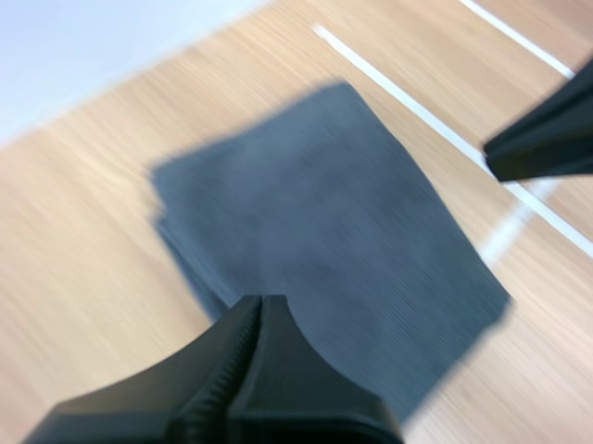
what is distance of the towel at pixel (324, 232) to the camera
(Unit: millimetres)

Around 240 mm.

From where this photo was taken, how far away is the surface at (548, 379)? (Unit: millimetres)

It's 239 mm away.

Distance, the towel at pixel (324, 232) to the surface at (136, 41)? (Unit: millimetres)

approx 232 mm

